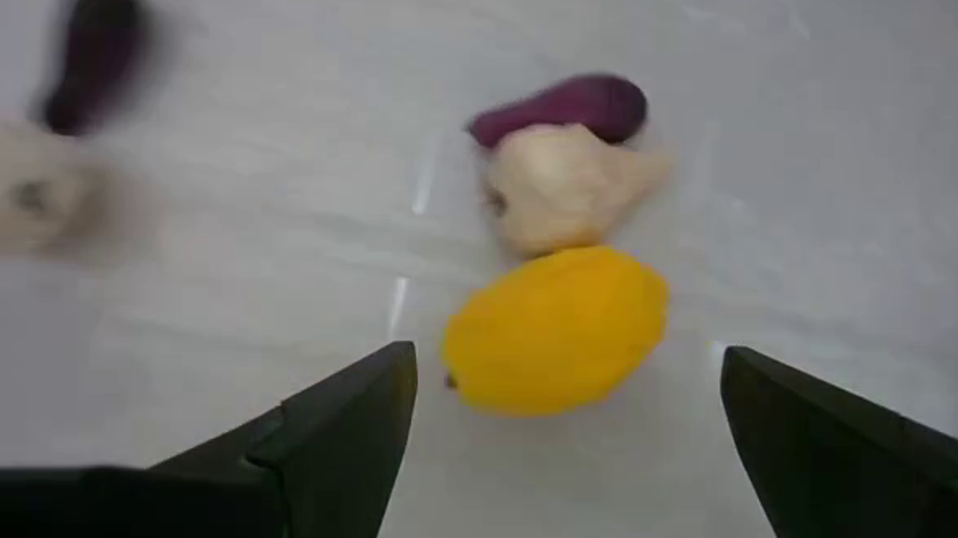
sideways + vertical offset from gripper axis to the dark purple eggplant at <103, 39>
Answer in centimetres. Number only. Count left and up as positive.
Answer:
[15.3, 6.7]
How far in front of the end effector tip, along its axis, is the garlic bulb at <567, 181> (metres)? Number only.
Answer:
0.066
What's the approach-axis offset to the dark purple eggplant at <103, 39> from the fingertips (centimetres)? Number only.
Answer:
9.7
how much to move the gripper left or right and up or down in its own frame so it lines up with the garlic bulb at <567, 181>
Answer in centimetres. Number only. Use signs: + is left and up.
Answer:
[-0.2, 2.5]
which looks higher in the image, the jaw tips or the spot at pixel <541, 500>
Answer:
the jaw tips
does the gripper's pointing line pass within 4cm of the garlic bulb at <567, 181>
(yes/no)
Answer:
yes
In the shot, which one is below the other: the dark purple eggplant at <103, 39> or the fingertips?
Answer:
the fingertips
